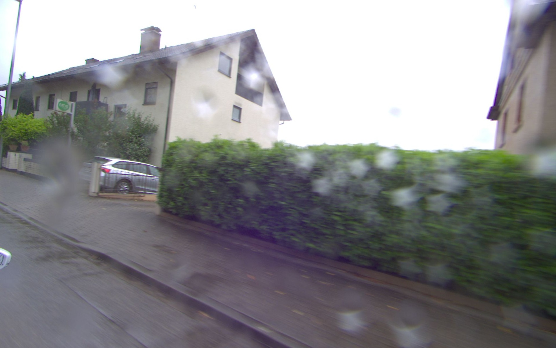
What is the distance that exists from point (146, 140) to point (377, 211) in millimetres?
14452

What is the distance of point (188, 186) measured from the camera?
6671 mm

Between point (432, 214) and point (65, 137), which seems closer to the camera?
point (432, 214)

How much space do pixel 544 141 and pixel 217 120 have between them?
15951 mm

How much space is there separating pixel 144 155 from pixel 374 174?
49.2 ft

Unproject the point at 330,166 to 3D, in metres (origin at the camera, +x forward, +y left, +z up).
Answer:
(5.08, -0.91, 0.25)

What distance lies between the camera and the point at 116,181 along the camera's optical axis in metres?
10.9

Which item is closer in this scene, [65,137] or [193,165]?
[193,165]

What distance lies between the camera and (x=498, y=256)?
366 centimetres

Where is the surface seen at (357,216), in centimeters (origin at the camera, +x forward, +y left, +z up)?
(471, -129, -55)

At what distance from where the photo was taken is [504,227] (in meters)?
3.65

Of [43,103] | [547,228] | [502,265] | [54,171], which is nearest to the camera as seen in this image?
[547,228]

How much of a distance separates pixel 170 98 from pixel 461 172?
1505 cm

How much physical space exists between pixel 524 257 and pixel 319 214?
2779 millimetres

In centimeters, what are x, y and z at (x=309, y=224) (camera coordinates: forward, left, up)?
(512, -53, -73)

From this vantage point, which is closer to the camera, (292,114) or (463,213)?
(463,213)

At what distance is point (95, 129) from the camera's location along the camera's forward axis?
12.4 metres

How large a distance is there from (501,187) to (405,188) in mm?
1166

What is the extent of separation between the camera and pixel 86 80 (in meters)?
20.9

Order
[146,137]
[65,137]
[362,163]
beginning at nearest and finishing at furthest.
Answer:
1. [362,163]
2. [65,137]
3. [146,137]

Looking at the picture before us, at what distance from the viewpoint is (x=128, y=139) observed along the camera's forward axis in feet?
45.3

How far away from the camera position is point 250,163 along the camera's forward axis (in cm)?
587

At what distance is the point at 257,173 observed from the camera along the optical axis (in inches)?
222
